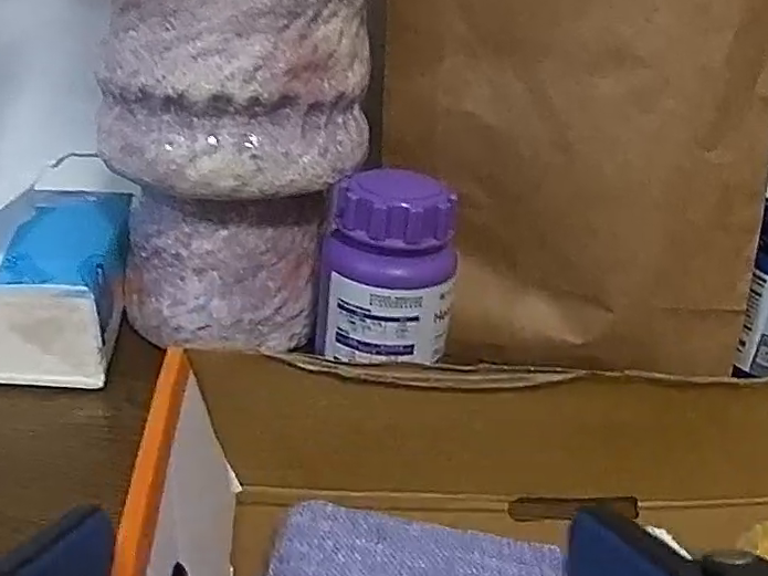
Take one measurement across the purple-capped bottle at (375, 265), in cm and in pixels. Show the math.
True size ≈ 6.1 cm
Opposite edges: (321, 262), (455, 271)
Size in the image = √((455 − 321)² + (271 − 262)²) = 134 px
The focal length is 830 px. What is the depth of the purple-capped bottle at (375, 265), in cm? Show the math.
Distance from the camera = focal length × true size / size in the image = 830 × 6.1 / 134 = 37.8 cm
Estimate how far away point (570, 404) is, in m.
0.307
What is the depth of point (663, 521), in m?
0.326
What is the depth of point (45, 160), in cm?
49.9
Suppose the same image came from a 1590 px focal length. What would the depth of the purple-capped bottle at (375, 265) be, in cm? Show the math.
Distance from the camera = focal length × true size / size in the image = 1590 × 6.1 / 134 = 72.4 cm
